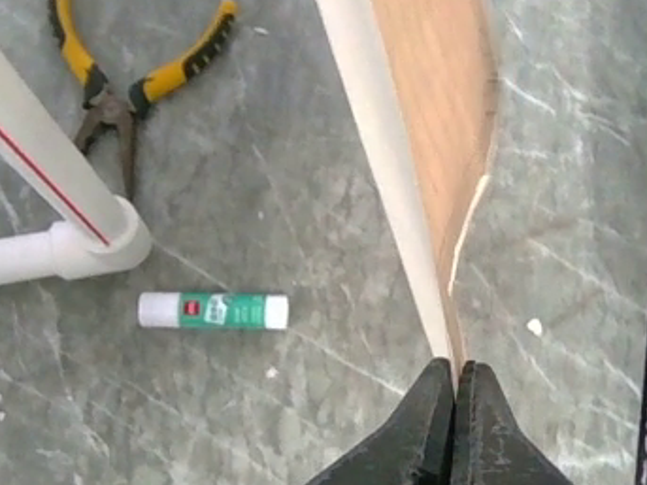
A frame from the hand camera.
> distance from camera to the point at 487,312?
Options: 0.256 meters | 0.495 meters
0.495 meters
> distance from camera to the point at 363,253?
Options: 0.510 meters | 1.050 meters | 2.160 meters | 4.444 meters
0.510 meters
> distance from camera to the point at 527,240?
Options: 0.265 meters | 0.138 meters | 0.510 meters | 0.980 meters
0.510 meters
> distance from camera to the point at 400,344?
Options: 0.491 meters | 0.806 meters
0.491 meters
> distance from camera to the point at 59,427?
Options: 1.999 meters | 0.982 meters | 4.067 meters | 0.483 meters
0.483 meters
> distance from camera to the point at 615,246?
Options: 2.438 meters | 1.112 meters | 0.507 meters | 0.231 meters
0.507 meters
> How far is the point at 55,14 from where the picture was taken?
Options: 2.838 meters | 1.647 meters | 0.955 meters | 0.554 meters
0.554 meters
